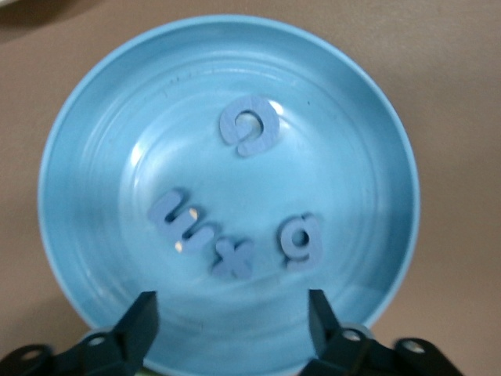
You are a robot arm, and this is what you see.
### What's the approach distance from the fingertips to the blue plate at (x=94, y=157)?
Close to 12 millimetres.

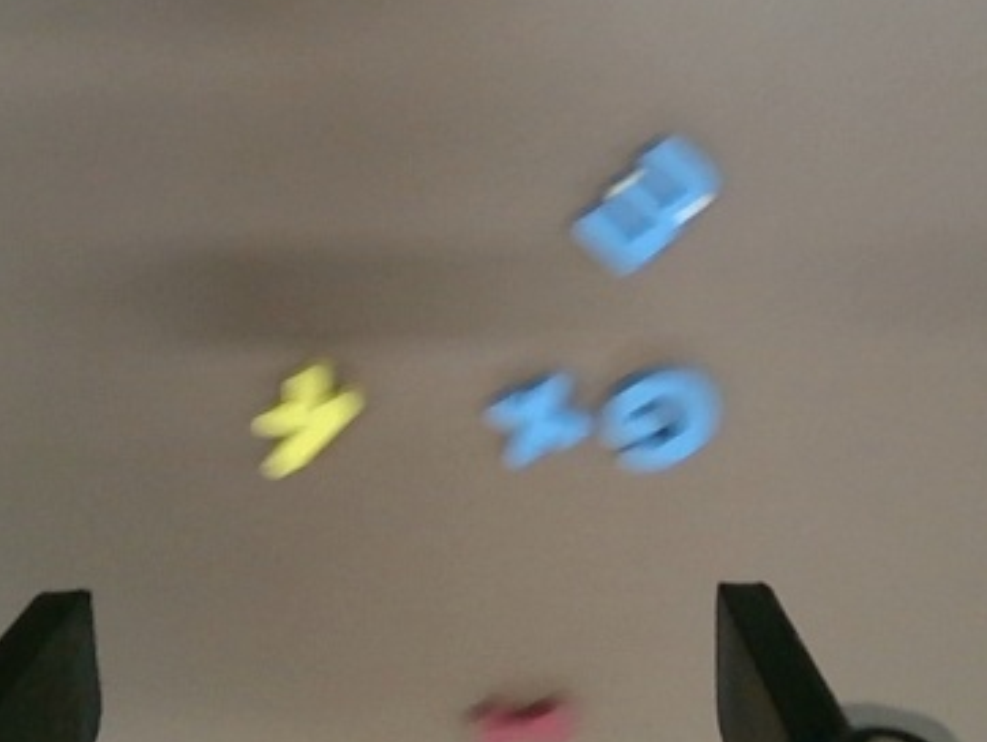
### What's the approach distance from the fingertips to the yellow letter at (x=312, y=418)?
Close to 169 millimetres.

